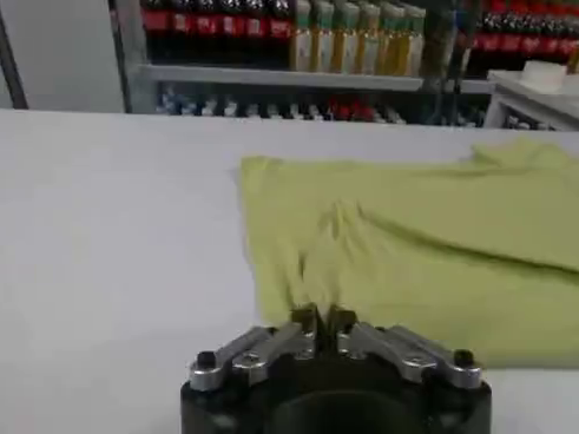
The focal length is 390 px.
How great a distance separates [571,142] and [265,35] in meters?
0.882

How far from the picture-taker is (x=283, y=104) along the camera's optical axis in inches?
56.02

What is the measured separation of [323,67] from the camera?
1.223 metres

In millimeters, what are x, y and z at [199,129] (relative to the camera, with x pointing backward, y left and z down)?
(-518, 118, -116)

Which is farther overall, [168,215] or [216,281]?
[168,215]

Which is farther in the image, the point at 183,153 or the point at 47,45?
the point at 47,45

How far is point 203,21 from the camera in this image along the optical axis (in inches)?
44.42

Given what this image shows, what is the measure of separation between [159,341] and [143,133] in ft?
1.136

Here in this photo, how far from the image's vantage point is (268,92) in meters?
1.432

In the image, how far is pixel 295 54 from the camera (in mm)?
1200

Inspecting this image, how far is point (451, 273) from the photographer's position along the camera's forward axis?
279 mm

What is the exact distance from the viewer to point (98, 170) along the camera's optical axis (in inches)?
15.59

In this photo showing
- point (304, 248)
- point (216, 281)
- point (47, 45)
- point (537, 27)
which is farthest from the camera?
point (47, 45)

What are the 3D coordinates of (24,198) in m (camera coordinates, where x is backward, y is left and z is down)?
(-0.340, 0.229, -0.016)

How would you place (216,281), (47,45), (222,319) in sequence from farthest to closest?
(47,45), (216,281), (222,319)

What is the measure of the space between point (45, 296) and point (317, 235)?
189mm

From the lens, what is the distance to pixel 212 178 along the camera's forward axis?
0.393 metres

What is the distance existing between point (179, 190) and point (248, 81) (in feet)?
2.997

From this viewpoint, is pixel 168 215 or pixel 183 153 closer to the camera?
pixel 168 215

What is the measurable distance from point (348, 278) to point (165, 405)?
13.6 cm

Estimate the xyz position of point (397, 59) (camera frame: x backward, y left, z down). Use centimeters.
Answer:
(-123.8, -34.7, -50.3)

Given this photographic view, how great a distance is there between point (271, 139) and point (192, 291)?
0.956 feet

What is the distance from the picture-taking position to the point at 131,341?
0.698 ft
